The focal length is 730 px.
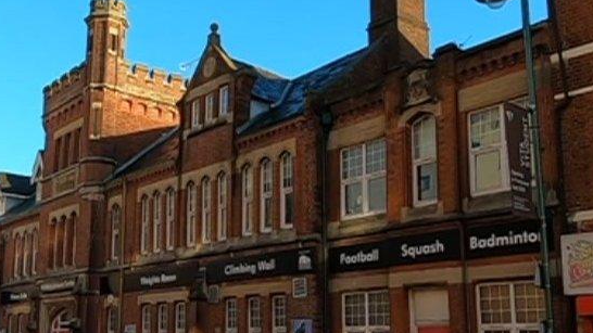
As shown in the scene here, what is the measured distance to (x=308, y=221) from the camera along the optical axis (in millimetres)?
20233

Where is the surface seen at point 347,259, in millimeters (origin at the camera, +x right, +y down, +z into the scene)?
(1303, 2448, 19087)

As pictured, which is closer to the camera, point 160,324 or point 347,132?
point 347,132

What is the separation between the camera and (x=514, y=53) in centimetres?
1649

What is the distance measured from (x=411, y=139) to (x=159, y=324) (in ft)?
39.8

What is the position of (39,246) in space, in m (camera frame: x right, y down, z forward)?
(-12.42, 3.86, 33.99)

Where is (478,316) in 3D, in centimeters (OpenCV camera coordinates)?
(391, 325, 1599)

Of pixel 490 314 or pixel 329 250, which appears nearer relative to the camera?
pixel 490 314

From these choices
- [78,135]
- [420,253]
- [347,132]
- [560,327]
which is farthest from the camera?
[78,135]

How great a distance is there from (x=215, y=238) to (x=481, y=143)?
1008cm

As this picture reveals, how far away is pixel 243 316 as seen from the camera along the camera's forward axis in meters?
21.9

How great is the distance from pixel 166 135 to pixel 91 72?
4.43 m

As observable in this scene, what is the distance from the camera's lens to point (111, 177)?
100 feet

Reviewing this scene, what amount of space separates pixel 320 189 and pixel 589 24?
26.1 feet

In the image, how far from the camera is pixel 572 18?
50.2 feet

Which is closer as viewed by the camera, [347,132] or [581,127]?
[581,127]

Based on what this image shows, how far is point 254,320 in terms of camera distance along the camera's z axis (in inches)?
857

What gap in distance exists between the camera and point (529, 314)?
15.3m

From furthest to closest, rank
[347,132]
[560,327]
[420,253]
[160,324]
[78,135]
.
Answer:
[78,135] > [160,324] > [347,132] > [420,253] > [560,327]

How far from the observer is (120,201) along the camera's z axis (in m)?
29.2

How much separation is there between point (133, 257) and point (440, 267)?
14435mm

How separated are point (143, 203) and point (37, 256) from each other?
9833 millimetres

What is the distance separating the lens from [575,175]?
14.6 m
